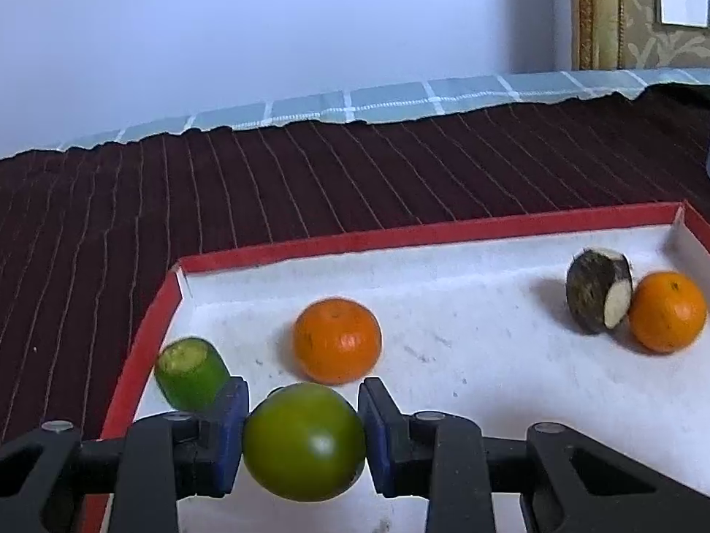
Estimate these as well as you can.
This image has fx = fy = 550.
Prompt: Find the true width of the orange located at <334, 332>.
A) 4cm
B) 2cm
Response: A

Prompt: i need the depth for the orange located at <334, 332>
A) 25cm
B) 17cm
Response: A

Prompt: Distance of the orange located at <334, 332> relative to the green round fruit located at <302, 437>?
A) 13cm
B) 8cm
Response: A

